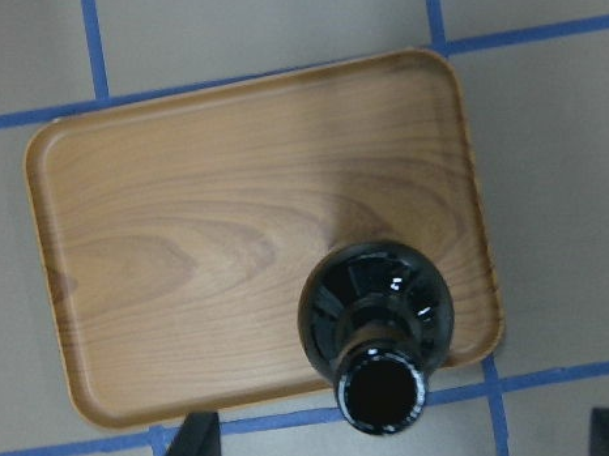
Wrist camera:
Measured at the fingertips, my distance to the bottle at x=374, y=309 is 11.0 cm.
